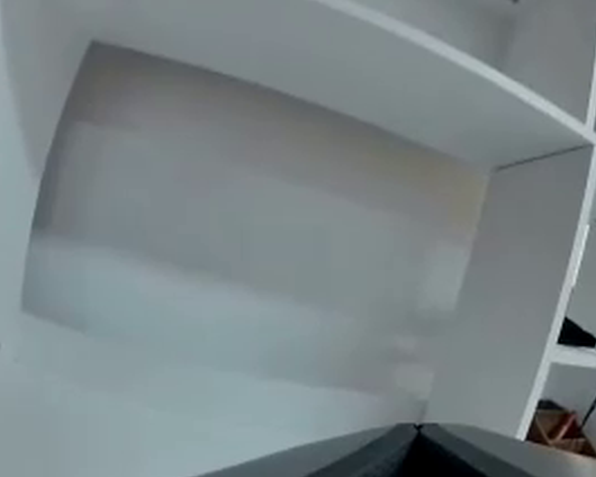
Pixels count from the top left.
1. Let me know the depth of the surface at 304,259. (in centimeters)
59.7
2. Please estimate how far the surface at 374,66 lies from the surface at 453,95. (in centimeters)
9.1
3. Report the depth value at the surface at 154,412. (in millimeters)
482
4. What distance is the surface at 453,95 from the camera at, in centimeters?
32.9
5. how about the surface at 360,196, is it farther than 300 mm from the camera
Yes.
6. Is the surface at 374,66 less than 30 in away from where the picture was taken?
Yes.
